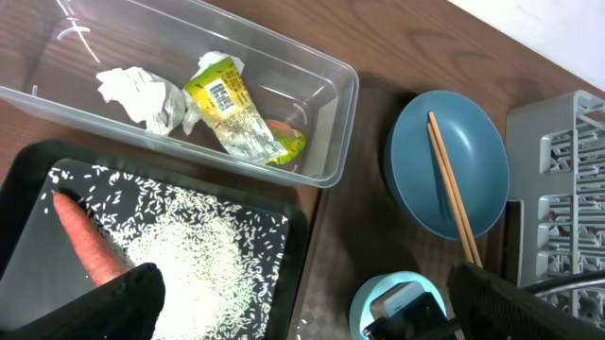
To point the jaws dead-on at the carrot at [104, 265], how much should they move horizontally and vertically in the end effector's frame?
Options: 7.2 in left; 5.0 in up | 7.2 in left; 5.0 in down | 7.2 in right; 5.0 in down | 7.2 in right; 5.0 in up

7.2 in left; 5.0 in down

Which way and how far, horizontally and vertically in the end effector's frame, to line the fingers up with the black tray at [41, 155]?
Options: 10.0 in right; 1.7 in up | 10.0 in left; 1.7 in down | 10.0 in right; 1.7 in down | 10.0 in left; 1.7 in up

10.0 in left; 1.7 in down

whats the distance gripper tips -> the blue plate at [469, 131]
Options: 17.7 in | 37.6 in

17.7 in

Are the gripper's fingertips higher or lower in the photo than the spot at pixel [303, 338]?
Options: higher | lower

higher

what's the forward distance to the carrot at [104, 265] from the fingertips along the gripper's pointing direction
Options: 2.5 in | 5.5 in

5.5 in

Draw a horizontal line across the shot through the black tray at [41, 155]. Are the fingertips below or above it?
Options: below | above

below

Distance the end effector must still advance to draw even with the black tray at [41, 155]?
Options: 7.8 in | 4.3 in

7.8 in

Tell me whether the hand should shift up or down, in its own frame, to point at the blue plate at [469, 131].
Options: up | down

down

